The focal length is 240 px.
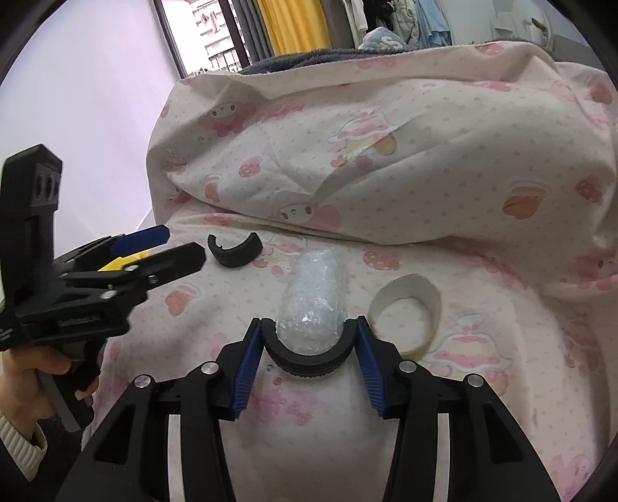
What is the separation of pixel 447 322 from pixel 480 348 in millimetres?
29

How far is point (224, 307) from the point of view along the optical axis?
168 mm

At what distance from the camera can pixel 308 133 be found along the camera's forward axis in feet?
0.557

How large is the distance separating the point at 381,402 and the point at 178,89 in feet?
1.340

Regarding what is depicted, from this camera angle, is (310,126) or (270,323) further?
(310,126)

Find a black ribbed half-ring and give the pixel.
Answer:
(309, 361)

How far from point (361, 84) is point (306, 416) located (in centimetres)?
23.7

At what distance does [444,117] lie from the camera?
0.104m

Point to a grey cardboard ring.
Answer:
(406, 304)

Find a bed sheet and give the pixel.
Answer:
[515, 412]

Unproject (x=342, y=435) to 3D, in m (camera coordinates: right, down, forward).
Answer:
(0.017, 0.089, 0.097)

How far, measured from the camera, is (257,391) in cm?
12.0

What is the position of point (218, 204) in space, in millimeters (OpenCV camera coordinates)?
(-98, -61, 242)

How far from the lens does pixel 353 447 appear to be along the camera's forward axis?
9.0 cm

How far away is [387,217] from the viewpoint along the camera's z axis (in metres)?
0.156

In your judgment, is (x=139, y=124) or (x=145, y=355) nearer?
(x=145, y=355)

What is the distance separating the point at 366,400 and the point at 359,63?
0.748 feet

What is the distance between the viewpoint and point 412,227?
153 millimetres

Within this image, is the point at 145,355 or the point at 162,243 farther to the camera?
the point at 162,243

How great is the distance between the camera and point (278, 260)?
19.6 centimetres
